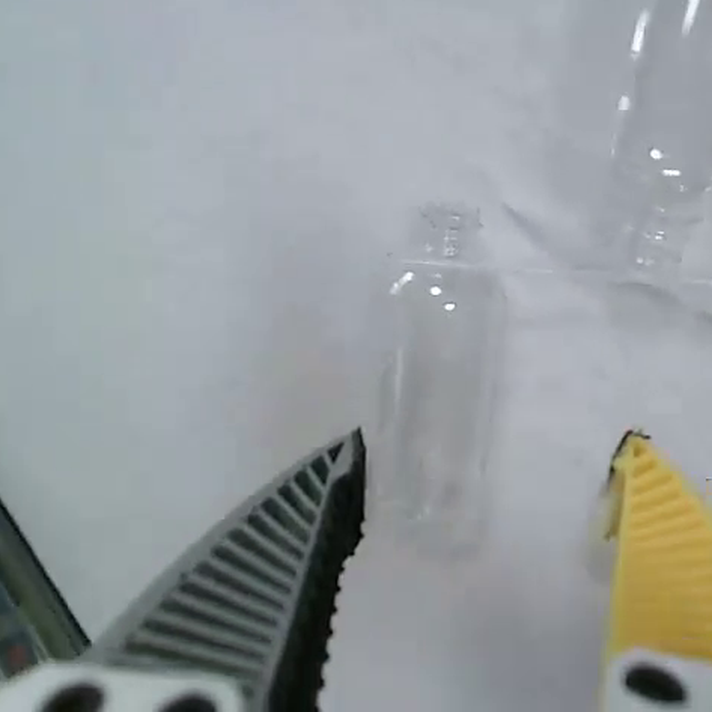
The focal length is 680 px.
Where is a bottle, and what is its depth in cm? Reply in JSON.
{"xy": [444, 298], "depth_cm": 24.2}
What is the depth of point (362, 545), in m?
0.291
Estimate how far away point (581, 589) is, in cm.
24.4
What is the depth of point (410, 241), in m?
0.244
